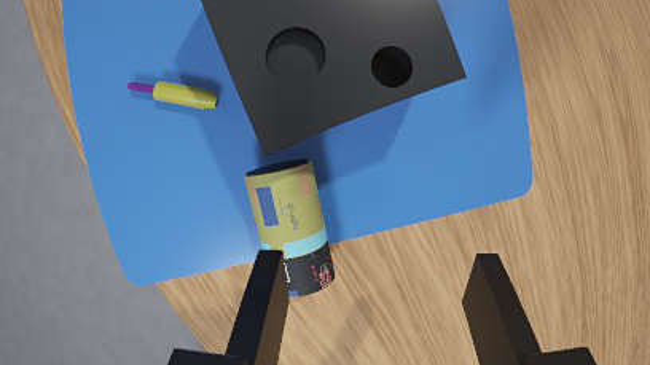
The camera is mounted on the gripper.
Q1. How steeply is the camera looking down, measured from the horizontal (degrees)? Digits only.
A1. 79

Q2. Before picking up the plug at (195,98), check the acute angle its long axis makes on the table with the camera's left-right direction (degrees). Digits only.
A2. 14

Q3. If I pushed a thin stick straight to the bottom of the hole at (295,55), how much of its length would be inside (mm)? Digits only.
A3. 7

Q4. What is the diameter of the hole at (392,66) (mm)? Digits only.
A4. 15

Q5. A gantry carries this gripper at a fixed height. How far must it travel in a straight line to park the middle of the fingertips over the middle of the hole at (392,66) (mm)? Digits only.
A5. 72

